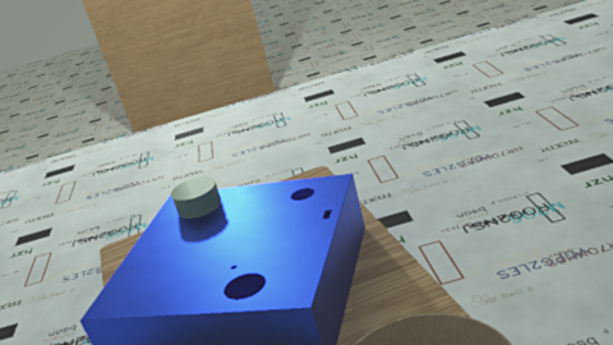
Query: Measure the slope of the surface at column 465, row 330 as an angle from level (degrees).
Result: 73°
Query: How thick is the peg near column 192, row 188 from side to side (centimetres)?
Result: 4 cm
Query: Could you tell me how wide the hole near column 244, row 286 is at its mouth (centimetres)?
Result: 3 cm
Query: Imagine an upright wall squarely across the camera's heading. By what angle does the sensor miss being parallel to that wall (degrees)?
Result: 25°
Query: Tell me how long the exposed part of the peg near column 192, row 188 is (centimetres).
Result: 2 cm
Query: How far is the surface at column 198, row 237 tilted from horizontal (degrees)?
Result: 0°
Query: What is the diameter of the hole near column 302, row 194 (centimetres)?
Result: 2 cm
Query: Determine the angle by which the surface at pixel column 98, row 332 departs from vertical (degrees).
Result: 0°
